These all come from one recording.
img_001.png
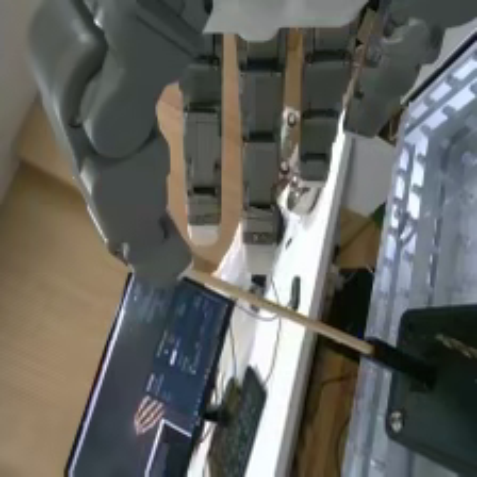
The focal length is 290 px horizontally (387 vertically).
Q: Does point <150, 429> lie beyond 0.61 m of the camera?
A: yes
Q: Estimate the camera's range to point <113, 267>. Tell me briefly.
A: It's 2.58 m away.
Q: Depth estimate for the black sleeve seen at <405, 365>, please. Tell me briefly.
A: Maybe 0.18 m.
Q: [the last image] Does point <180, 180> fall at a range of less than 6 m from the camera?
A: yes
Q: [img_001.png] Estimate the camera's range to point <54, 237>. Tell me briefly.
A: 2.54 m.
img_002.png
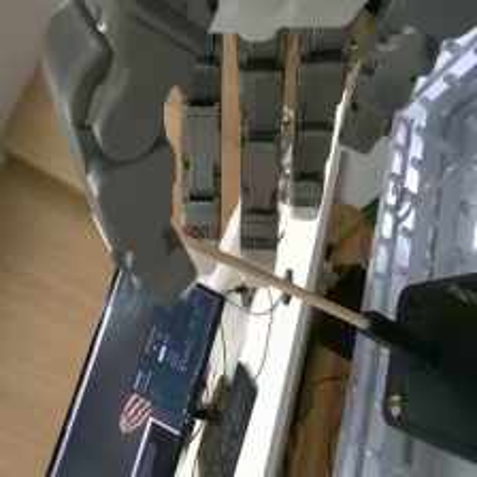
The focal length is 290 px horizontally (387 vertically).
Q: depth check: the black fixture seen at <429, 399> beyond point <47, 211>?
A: no
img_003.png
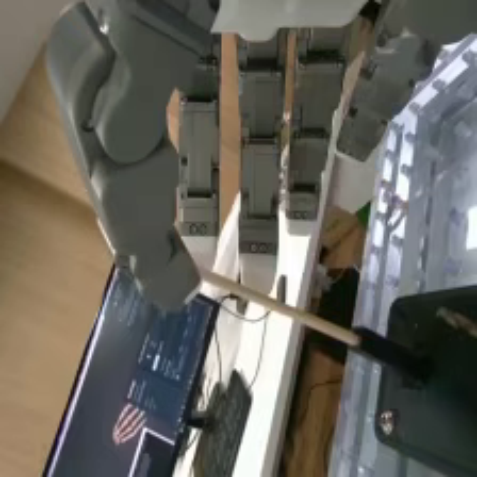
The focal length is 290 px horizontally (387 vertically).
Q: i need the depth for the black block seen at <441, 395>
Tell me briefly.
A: Roughly 0.15 m from the viewpoint.
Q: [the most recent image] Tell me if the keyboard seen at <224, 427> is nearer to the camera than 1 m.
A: yes
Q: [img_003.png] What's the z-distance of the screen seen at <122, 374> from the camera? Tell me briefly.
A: 0.82 m from the camera.
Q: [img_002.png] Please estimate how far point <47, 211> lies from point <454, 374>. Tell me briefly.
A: They're about 2.97 m apart.
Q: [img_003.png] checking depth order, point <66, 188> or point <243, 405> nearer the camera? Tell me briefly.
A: Should be point <243, 405>.
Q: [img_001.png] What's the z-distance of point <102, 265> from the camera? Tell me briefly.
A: Approximately 2.57 m.
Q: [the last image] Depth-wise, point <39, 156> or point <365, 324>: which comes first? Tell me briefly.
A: Point <365, 324> is nearer the lens.
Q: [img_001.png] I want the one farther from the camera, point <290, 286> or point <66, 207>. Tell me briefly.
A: That would be point <66, 207>.
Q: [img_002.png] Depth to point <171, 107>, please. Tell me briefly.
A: 2.67 m or so.
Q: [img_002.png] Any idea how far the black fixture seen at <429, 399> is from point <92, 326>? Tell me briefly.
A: About 2.71 m apart.
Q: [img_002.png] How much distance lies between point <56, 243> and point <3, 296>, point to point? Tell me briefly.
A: My estimate is 0.50 m.
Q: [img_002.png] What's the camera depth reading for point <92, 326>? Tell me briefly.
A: I'd estimate 2.45 m.
